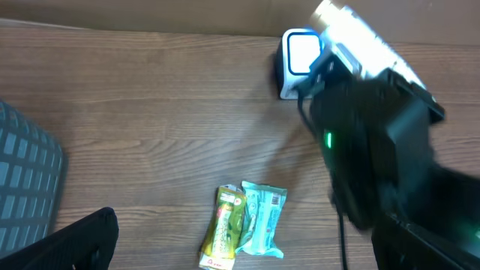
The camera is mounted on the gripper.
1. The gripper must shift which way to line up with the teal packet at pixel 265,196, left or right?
right
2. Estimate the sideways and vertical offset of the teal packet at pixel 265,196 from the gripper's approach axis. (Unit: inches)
right by 1.7 inches, down by 8.8 inches
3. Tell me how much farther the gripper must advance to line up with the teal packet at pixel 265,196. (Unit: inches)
approximately 11.1 inches
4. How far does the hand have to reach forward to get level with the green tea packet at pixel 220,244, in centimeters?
approximately 20.2 centimeters
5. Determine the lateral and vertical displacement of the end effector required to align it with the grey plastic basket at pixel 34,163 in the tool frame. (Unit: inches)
left by 11.3 inches, down by 4.3 inches
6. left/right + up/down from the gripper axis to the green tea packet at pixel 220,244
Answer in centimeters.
left by 3.3 centimeters, down by 25.4 centimeters
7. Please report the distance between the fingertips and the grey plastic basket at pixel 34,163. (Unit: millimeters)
approximately 371 millimeters
